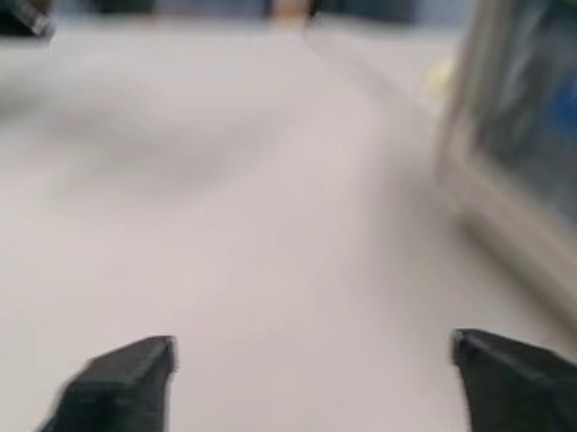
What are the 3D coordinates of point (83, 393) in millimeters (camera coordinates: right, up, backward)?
(-22, -19, -73)

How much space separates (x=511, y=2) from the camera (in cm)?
34.2

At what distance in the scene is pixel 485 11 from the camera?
34.7cm

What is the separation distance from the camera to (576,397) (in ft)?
0.23

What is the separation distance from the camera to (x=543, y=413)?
0.07 m

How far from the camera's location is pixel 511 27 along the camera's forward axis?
34.7 cm

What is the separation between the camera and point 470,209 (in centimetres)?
39.3

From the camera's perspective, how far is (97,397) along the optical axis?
7.2 centimetres

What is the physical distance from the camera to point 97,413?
70 millimetres

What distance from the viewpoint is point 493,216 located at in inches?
13.72
